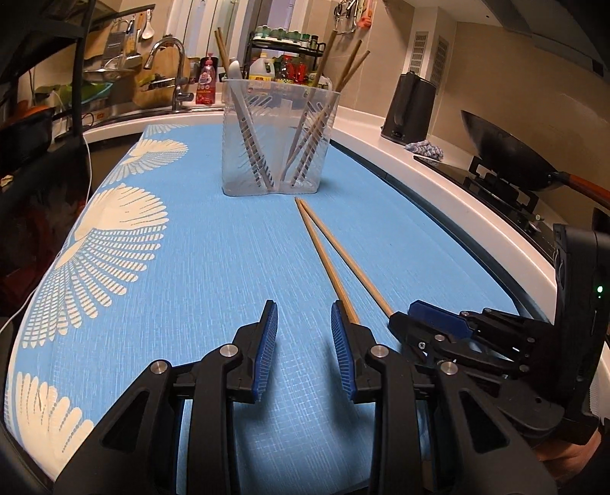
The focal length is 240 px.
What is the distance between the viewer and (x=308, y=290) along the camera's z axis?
0.189 metres

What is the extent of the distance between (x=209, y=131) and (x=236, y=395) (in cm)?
65.8

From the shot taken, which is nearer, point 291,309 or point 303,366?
point 303,366

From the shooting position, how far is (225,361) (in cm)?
7.3

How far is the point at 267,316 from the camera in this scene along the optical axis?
108mm

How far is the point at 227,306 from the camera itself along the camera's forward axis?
0.163 meters

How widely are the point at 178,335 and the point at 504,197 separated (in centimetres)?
65.7

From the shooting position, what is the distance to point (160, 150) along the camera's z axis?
16.15 inches

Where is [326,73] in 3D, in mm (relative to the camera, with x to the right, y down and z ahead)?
(109, -908, 974)

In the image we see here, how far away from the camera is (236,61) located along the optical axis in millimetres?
196

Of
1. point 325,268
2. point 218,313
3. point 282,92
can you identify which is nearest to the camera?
point 218,313

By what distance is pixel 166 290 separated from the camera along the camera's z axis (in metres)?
0.162

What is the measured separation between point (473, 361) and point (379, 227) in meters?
0.223

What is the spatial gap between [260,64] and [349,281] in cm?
114.1

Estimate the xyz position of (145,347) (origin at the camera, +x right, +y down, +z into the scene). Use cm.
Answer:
(-10.8, 6.7, 12.0)

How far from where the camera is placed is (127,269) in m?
0.166

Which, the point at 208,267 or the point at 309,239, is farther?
the point at 309,239

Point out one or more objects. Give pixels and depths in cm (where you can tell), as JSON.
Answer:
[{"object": "clear plastic holder", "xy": [277, 137]}, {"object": "wok", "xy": [511, 156]}, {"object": "black kettle", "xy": [410, 109], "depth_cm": 56.6}, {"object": "cloth", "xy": [425, 149], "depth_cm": 58.1}, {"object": "blue mat", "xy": [214, 248], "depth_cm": 21.1}]
